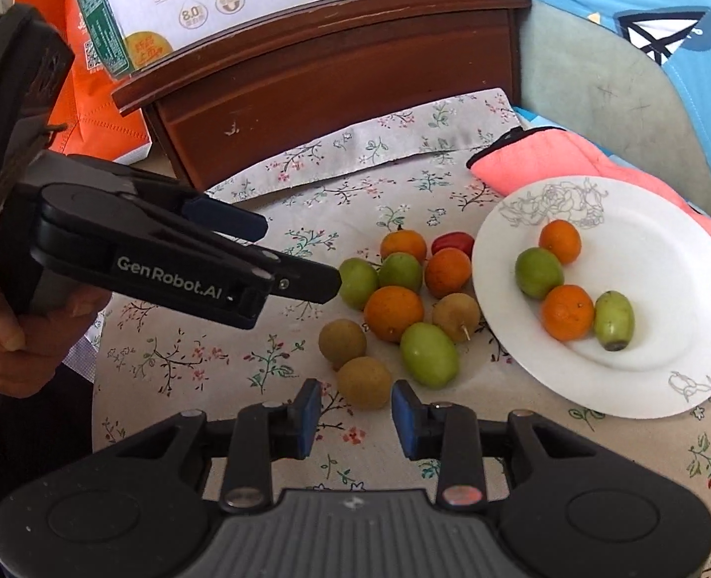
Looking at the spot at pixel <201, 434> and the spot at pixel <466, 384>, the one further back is the spot at pixel <466, 384>.
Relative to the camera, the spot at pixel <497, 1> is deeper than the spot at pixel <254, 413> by twenty-three centimetres.
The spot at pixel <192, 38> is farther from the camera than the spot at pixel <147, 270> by twenty centimetres.
